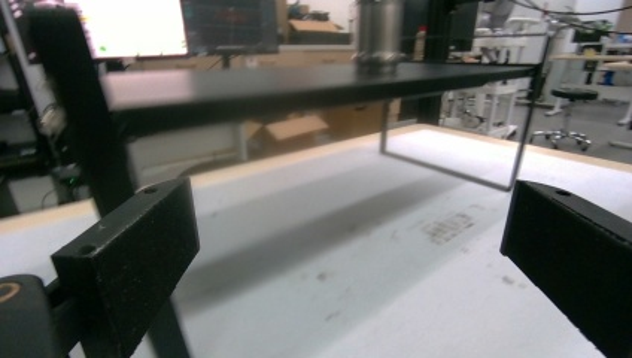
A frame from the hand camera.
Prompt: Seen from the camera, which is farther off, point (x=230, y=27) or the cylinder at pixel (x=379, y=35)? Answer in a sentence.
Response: Of point (x=230, y=27) and the cylinder at pixel (x=379, y=35), the more distant from the viewpoint is point (x=230, y=27).

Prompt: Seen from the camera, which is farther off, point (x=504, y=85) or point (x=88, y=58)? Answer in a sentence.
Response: Of point (x=504, y=85) and point (x=88, y=58), the more distant from the viewpoint is point (x=504, y=85).

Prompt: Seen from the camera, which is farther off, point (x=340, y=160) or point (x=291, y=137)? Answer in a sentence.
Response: Of point (x=340, y=160) and point (x=291, y=137), the more distant from the viewpoint is point (x=291, y=137).

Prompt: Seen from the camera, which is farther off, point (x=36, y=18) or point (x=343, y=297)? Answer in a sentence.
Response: Of point (x=36, y=18) and point (x=343, y=297), the more distant from the viewpoint is point (x=343, y=297).

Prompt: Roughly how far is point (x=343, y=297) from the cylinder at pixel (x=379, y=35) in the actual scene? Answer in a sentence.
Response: Measured point to point, point (x=343, y=297) and the cylinder at pixel (x=379, y=35) are 0.212 m apart.

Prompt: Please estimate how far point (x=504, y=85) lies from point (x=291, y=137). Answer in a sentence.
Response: The real-world distance between point (x=504, y=85) and point (x=291, y=137) is approximately 1.664 m.

